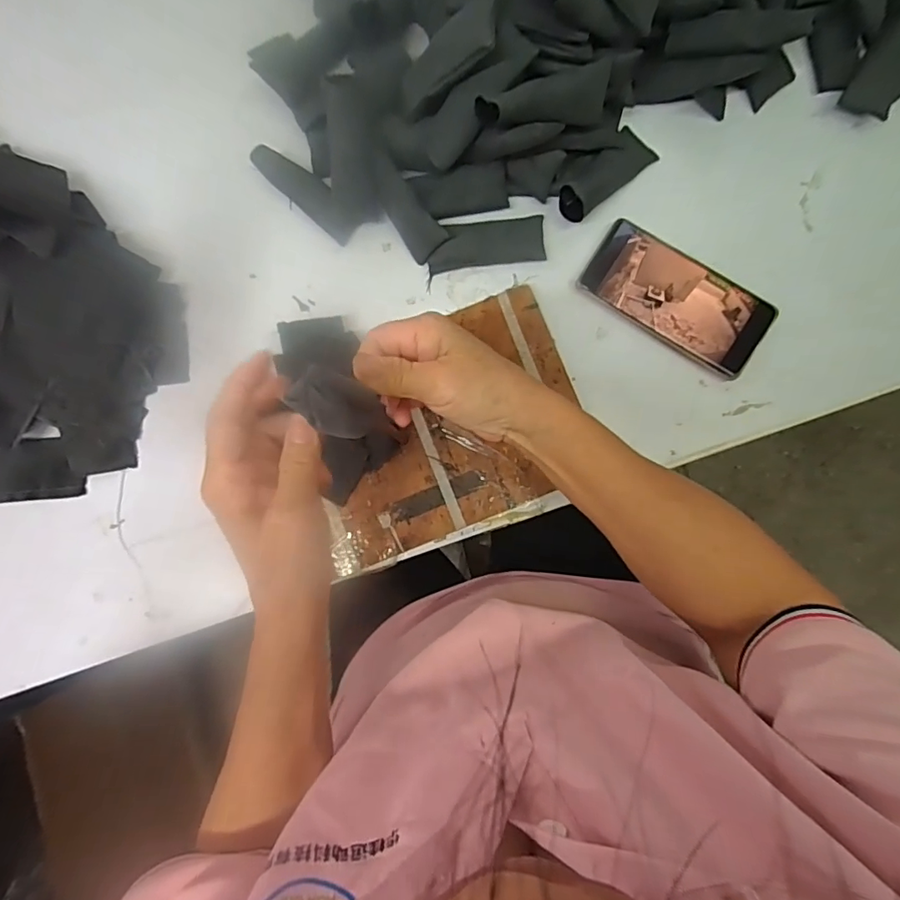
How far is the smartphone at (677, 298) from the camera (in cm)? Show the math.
Opposite edges: (595, 252), (757, 346)
True span across the line of sight ≈ 16.3 cm
Span in the image = √((757 − 595)² + (346 − 252)²) = 187 px
Focal length ≈ 500 px
Distance = focal length × true span ÷ span in the image = 500 × 16.3 ÷ 187 = 43.6 cm
